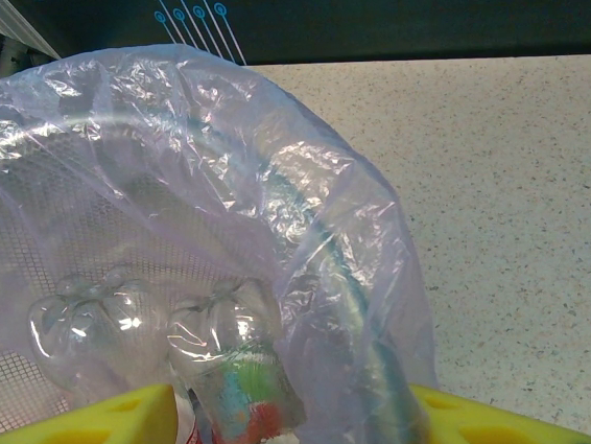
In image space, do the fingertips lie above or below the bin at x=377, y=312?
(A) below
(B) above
A
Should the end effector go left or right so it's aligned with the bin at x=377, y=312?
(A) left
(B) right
B
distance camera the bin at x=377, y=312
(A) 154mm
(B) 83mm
B
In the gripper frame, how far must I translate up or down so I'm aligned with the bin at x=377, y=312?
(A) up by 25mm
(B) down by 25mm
A
